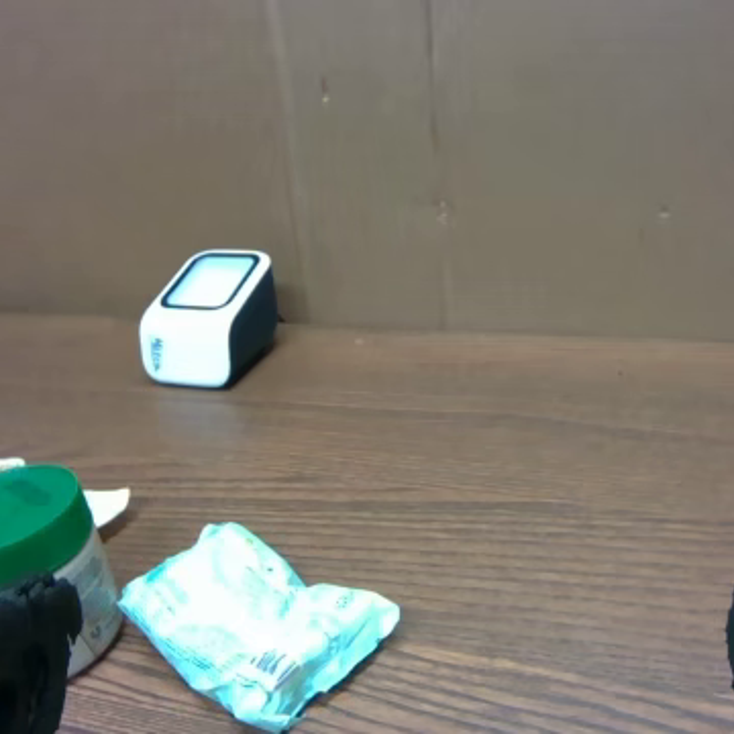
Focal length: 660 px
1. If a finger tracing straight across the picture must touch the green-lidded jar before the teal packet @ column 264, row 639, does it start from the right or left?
Left.
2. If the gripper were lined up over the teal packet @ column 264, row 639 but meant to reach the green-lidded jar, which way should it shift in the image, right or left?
Left.
